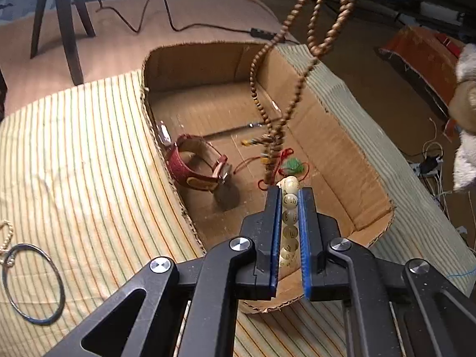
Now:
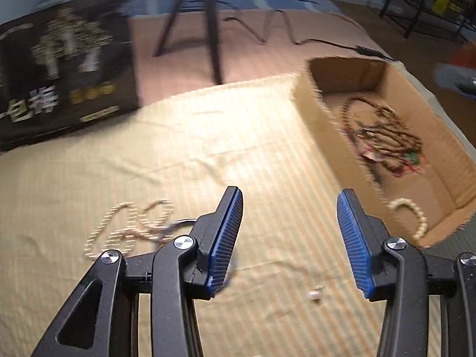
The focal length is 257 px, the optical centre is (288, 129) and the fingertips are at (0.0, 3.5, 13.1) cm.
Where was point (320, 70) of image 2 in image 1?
[172, 60]
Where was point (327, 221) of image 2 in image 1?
[158, 250]
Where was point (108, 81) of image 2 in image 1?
out of view
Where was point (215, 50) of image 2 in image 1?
[71, 49]
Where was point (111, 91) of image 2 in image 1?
out of view
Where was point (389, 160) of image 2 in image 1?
[260, 171]
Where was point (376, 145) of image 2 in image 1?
[243, 152]
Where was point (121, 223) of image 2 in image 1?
out of view
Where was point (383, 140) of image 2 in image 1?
[254, 145]
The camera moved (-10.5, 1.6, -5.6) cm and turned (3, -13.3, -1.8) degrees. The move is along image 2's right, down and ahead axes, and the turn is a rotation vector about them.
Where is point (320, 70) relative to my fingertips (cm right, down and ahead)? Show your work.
Same point in image 1: (172, 60)
Lens distortion: too large to triangulate
Depth ~ 33.9 cm
Right of the camera ~ 4.5 cm
Down from the camera ~ -8.0 cm
Offset = (right, down, depth) - fingertips = (4.5, -8.0, 33.9) - (0.0, 3.5, 13.1) = (4.5, -11.5, 20.8) cm
Between the fingers? no
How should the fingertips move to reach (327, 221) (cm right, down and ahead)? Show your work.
Same point in image 1: (158, 250)
Lens distortion: too large to triangulate
Depth ~ 24.5 cm
Right of the camera ~ 4.0 cm
Down from the camera ~ 9.2 cm
Offset = (right, down, depth) - fingertips = (4.0, 9.2, 24.5) - (0.0, 3.5, 13.1) = (4.0, 5.7, 11.4) cm
Between the fingers? no
